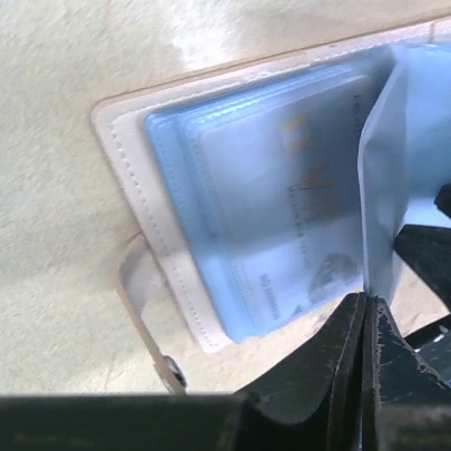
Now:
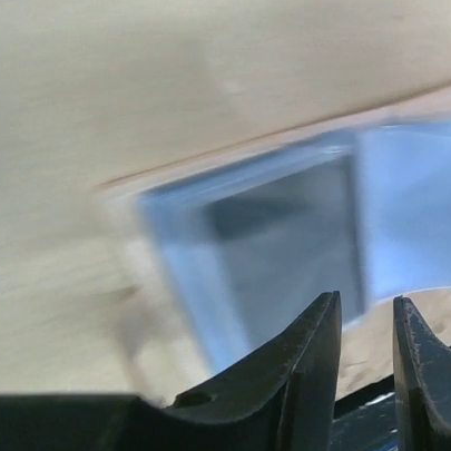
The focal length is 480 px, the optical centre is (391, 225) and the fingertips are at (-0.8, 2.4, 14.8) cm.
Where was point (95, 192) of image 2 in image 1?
[98, 108]
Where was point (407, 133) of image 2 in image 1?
[448, 52]
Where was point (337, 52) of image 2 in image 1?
out of view
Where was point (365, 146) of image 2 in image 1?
[406, 64]
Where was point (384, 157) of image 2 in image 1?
[425, 79]
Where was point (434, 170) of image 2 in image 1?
out of view
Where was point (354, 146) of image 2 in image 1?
[394, 63]
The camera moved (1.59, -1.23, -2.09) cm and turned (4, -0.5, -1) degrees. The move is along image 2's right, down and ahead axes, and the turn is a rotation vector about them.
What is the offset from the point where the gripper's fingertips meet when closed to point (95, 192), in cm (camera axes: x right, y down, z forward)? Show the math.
Match in image 1: (98, 108)
Lens distortion: small
Corrected for the turn = (98, 108) rotated by (-4, 0.5, 1) degrees = (110, 139)
Parallax in y = 139 - 192 = -53 px
Pixels from centre = 139 - 225 = -86 px
Depth = (focal length × move down - pixels from centre × move ahead) / parallax = (480 × (-1.23) - (-86) × (-2.09)) / (-53) = (-590.4 - 179.74) / (-53) = -770.14 / (-53) = 14.5 cm
Right of the camera ≈ -9.1 cm
Down from the camera ≈ -1.0 cm
From the fingertips = (right, down, depth) - fingertips = (-9.1, -1.0, 14.5) - (-0.8, 2.4, 14.8) = (-8.3, -3.4, -0.3) cm
Between the fingers? no
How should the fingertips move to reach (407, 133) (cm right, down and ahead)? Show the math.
Match in image 1: (448, 52)
Lens distortion: small
Corrected for the turn = (448, 52) rotated by (-4, 0.5, 1) degrees = (454, 90)
Parallax in x = 454 - 407 = 47 px
Pixels from centre = 454 - 391 = 63 px
Depth = (focal length × move right - pixels from centre × move ahead) / parallax = (480 × 1.59 - 63 × (-2.09)) / 47 = (763.2 - (-131.67)) / 47 = 894.87 / 47 = 19.0 cm
Right of the camera = (x - centre x) × depth / focal length = (407 - 391) × 19.0 / 480 = 0.6 cm
Down from the camera = (y - centre y) × depth / focal length = (133 - 225) × 19.0 / 480 = -3.6 cm
From the fingertips = (right, down, depth) - fingertips = (0.6, -3.6, 19.0) - (-0.8, 2.4, 14.8) = (1.4, -6.0, 4.2) cm
Between the fingers? no
